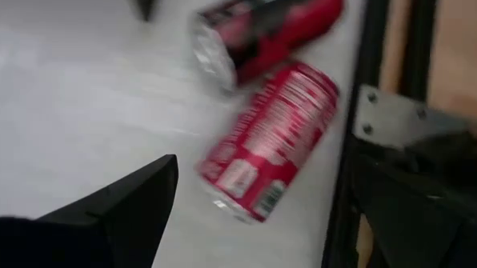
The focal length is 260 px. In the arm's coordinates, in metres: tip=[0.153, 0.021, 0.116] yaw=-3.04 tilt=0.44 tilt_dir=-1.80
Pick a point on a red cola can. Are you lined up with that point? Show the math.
Red cola can: pixel (248, 169)
Spot straight below the gripper: (243, 157)
Offset right in the picture ~ 0.003 m
Offset up in the picture ~ -0.007 m
Picture right, in the arm's axes = (cos(yaw), sin(yaw)) = (cos(-3.04), sin(-3.04)) = (-0.995, -0.101)
Picture up, in the arm's axes = (-sin(yaw), cos(yaw)) = (0.101, -0.995)
Move = offset right * picture right + offset up * picture up = 0.003 * (-0.995, -0.101) + (-0.007) * (0.101, -0.995) = (-0.004, 0.007) m
New position = tip + move = (0.153, 0.021) + (-0.004, 0.007) = (0.149, 0.028) m
Length of the move = sqrt((-0.004)**2 + 0.007**2) = 0.008 m
Lined up (within 0.02 m)? 0.008 < 0.02, so yes
